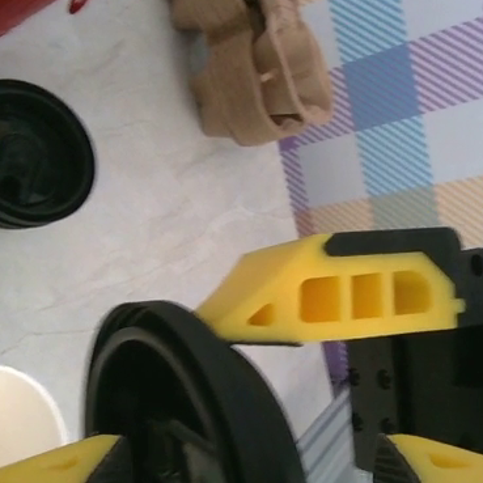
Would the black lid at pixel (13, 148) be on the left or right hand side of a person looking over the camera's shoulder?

Left

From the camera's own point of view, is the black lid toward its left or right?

Left

